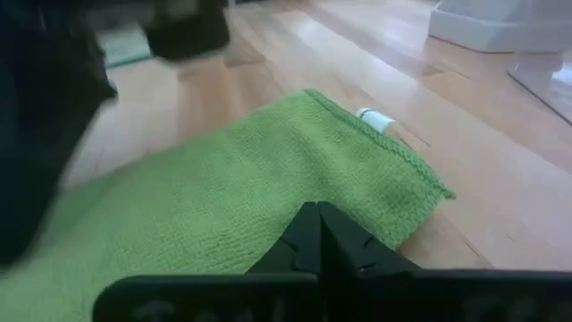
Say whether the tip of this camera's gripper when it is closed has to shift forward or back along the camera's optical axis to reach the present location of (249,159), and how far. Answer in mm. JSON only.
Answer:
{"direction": "forward", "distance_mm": 39}

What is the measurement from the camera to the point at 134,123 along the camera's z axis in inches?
7.47

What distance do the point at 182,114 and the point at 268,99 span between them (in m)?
0.06

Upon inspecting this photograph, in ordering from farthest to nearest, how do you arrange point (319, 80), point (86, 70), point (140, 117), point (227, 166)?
point (319, 80), point (140, 117), point (227, 166), point (86, 70)

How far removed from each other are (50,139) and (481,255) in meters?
0.16

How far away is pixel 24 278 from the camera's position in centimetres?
10.3

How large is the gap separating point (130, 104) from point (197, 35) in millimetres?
101

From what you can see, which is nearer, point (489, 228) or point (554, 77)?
point (489, 228)

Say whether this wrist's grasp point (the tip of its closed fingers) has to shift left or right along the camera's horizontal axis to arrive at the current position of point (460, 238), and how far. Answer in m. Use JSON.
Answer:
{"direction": "right", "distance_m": 0.056}

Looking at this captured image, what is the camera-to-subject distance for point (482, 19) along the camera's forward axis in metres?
0.25

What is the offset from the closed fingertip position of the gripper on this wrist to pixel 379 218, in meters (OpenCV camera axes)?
(0.025, 0.003, 0.001)

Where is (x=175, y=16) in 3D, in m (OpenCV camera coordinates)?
(-0.050, -0.066, 0.130)

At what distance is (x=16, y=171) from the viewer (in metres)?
0.09

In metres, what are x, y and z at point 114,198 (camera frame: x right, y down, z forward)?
(-0.079, 0.016, 0.133)

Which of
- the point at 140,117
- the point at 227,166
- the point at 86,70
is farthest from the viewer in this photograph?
the point at 140,117

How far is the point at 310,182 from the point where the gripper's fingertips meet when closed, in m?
0.02

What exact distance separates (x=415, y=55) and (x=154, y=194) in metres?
0.24

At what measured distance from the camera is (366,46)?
11.16 inches

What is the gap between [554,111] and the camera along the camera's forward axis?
0.582ft

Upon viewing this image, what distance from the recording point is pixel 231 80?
236mm

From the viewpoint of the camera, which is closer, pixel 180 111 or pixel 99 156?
pixel 99 156

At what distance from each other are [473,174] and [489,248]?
0.139ft

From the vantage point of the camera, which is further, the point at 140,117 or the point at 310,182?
the point at 140,117

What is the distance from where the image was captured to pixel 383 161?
0.13 metres

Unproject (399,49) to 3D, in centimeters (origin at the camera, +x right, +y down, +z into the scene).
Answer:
(10.6, -10.6, 27.2)

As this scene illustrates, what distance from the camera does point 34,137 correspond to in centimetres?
9.5

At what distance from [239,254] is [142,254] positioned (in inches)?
1.45
